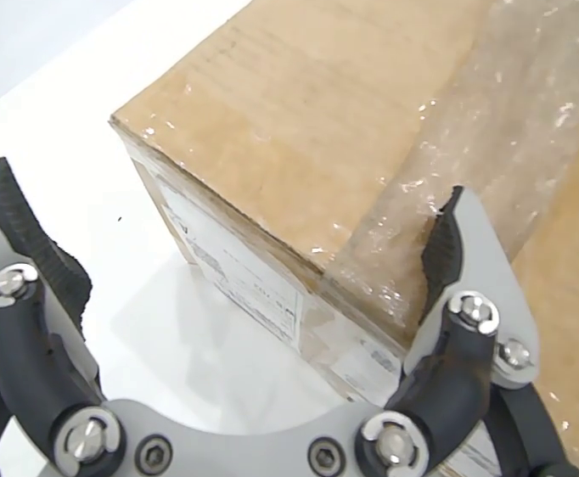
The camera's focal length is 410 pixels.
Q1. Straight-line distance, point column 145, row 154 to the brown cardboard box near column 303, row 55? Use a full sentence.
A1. The distance of point column 145, row 154 from the brown cardboard box near column 303, row 55 is about 0.072 meters.

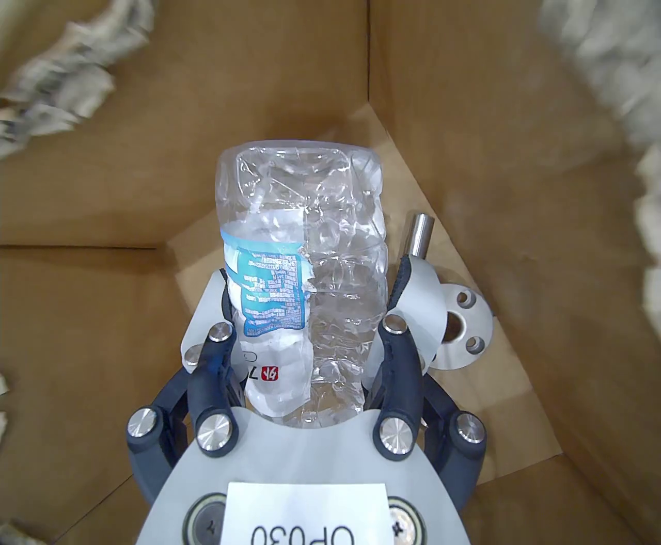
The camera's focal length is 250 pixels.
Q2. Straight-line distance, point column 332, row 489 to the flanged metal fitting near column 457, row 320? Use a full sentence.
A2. The distance of point column 332, row 489 from the flanged metal fitting near column 457, row 320 is about 0.129 meters.

